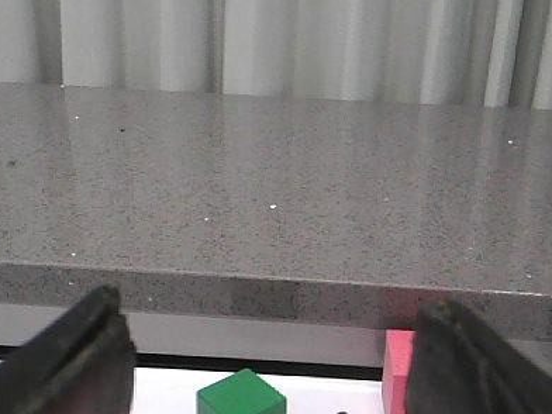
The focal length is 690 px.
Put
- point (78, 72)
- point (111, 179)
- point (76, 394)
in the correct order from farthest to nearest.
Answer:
1. point (78, 72)
2. point (111, 179)
3. point (76, 394)

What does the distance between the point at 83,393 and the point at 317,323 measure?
0.512 metres

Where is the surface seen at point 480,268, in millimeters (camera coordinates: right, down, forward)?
(178, 53, 603)

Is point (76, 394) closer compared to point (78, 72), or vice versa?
point (76, 394)

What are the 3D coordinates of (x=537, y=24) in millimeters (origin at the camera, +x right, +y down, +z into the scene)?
(427, -298, 1121)

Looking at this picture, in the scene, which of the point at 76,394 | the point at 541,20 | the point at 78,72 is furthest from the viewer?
the point at 78,72

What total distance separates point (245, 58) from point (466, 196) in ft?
1.723

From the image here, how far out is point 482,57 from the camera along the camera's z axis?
3.759 ft

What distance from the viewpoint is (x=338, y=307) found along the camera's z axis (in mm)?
585

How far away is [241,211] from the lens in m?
0.704

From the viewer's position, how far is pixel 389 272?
591 mm

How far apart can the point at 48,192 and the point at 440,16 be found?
681mm

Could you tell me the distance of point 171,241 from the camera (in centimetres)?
63.8

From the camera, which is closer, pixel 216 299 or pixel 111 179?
pixel 216 299

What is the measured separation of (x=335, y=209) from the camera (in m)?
0.718

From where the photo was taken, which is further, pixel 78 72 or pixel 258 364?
pixel 78 72

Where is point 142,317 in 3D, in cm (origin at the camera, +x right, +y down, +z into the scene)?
(-11.6, 9.6, 60.8)

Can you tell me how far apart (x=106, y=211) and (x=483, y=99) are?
0.726m

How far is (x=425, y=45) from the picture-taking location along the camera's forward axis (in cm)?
112.8

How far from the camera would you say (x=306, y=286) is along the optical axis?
57.9cm

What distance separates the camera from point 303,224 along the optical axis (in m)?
0.678

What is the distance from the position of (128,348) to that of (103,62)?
113.9 centimetres

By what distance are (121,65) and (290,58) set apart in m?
0.295
